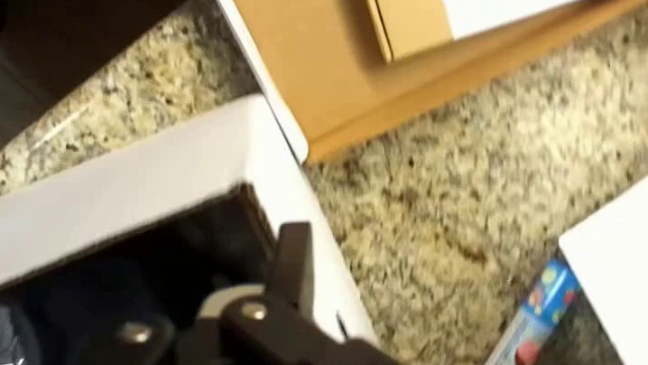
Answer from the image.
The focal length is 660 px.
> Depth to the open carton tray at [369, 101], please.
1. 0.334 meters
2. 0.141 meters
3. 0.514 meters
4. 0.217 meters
3. 0.514 meters
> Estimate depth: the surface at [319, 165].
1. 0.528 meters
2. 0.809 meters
1. 0.528 meters
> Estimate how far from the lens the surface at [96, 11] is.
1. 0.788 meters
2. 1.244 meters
2. 1.244 meters
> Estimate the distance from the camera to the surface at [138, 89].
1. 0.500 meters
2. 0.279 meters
1. 0.500 meters
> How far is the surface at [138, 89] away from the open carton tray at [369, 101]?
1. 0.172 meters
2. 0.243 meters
1. 0.172 meters
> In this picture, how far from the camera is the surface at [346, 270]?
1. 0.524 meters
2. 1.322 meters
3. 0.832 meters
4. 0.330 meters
1. 0.524 meters
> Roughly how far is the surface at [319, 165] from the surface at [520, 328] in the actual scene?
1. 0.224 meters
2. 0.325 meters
1. 0.224 meters
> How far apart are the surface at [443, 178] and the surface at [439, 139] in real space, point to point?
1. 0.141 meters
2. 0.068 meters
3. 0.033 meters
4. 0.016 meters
3. 0.033 meters
